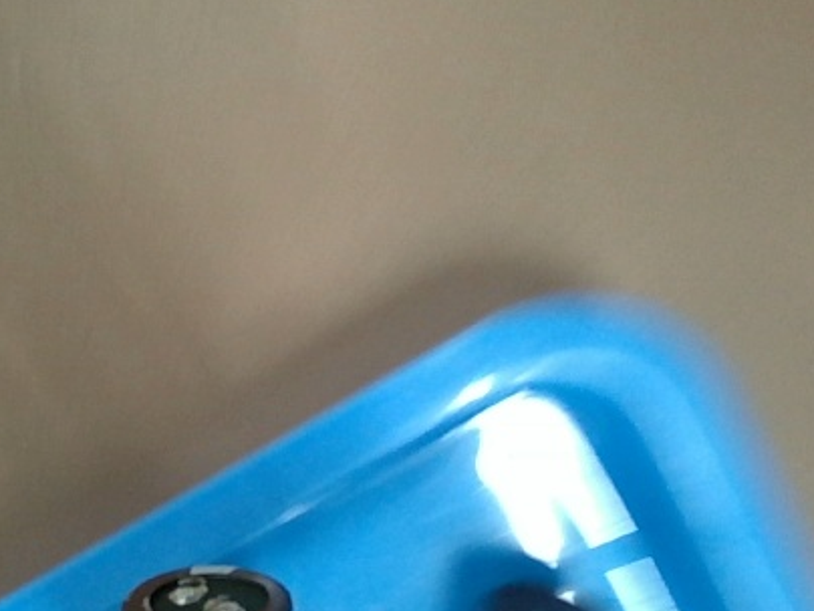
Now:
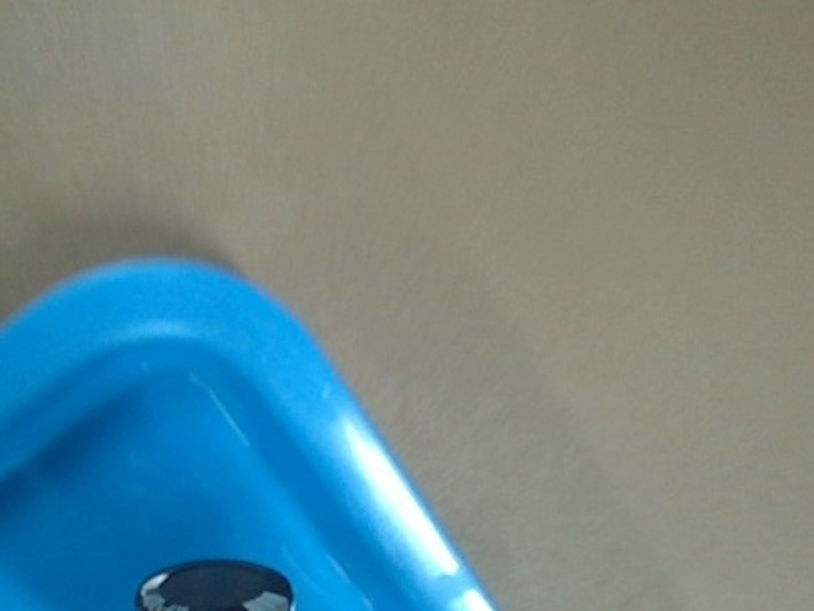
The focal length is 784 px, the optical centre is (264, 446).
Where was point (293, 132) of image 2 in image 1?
[701, 166]
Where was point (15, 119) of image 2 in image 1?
[432, 139]
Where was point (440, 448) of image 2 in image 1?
[793, 489]
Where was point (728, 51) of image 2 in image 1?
out of view
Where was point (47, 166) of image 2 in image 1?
[455, 185]
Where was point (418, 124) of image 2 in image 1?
out of view
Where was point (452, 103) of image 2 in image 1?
out of view
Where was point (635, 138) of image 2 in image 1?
out of view
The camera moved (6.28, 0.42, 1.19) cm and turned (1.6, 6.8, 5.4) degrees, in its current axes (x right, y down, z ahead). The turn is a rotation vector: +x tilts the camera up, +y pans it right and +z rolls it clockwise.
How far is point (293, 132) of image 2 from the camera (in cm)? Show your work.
Same point in image 1: (701, 166)
Lens distortion: small
Corrected for the turn = (701, 166) rotated by (-1.6, -6.8, -5.4) degrees = (558, 172)
Parallax in x = 558 − 293 = 265 px
Pixels from centre = 558 − 264 = 294 px
Depth = (focal length × move right − pixels from centre × move ahead) / parallax = (784 × 6.28 − 294 × 1.19) / 265 = (4923.52 − 349.86) / 265 = 4573.66 / 265 = 17.3 cm
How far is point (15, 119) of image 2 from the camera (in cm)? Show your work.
Same point in image 1: (432, 139)
Lens distortion: small
Corrected for the turn = (432, 139) rotated by (-1.6, -6.8, -5.4) degrees = (308, 159)
Parallax in x = 308 − 15 = 293 px
Pixels from centre = 308 − 264 = 44 px
Depth = (focal length × move right − pixels from centre × move ahead) / parallax = (784 × 6.28 − 44 × 1.19) / 293 = (4923.52 − 52.36) / 293 = 4871.16 / 293 = 16.6 cm
